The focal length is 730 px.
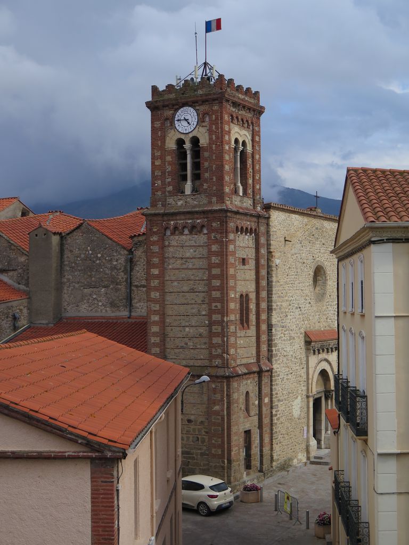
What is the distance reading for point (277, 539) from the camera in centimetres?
2591

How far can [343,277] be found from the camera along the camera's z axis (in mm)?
21172

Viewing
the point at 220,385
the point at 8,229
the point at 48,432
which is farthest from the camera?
the point at 8,229

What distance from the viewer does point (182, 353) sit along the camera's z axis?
30.6 meters

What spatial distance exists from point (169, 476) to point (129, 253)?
1641 cm

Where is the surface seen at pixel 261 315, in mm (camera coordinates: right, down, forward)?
(2514, 1901, 32562)

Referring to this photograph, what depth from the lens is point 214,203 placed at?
30391mm

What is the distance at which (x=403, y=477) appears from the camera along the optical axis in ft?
48.8

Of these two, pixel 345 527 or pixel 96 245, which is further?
pixel 96 245

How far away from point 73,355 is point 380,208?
7.34 meters

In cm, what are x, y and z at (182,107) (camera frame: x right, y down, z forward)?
(-94, -702, 3130)

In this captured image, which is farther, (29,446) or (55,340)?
(55,340)

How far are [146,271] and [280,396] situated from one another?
8.72 meters

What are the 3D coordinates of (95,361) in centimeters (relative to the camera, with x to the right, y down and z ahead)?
(-236, 193, 1590)

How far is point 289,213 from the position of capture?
3572 cm

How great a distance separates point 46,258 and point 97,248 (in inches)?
101

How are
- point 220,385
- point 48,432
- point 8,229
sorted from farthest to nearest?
point 8,229, point 220,385, point 48,432

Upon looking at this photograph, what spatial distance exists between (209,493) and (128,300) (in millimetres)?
10095

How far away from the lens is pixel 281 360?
34.1 meters

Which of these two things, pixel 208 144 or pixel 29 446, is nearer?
pixel 29 446

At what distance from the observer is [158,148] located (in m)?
31.8

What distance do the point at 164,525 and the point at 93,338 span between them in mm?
4916

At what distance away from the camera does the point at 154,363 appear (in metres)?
19.2
